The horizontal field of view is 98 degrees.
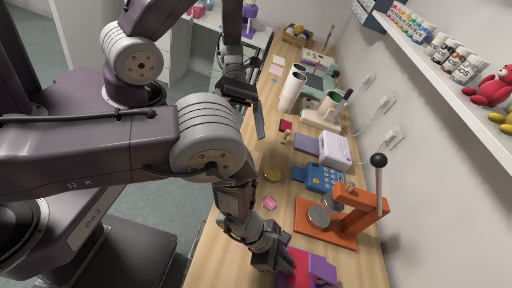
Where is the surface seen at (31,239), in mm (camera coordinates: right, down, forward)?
(-308, 131, 308)

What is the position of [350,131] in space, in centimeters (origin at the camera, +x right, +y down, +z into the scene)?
(52.4, -6.9, 124.4)

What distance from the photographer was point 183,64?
245.6 centimetres

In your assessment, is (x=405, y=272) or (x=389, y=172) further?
(x=389, y=172)

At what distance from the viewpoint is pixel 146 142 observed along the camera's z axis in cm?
22.8

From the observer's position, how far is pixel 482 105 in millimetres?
522

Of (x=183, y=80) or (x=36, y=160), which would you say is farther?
(x=183, y=80)

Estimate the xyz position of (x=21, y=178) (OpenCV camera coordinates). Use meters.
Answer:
(-0.220, 0.032, 0.211)

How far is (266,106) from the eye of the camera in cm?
116.8

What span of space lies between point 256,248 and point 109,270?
2.742 ft

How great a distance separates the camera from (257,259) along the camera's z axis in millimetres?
512

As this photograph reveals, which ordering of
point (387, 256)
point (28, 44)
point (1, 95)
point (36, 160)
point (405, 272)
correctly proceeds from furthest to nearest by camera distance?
point (28, 44), point (387, 256), point (405, 272), point (1, 95), point (36, 160)

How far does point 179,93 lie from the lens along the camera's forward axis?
230.7cm

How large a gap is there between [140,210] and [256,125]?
1161 mm

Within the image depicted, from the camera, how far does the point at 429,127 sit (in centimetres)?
77.3

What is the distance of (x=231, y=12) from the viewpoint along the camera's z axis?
1.805 ft

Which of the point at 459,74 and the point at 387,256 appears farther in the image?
the point at 387,256

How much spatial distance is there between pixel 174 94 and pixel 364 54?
173.5 cm

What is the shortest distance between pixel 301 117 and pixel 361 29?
43.61 inches

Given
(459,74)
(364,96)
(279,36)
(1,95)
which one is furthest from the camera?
(279,36)

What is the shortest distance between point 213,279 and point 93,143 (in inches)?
19.26

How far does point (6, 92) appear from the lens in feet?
1.206

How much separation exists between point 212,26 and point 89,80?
1.478 metres
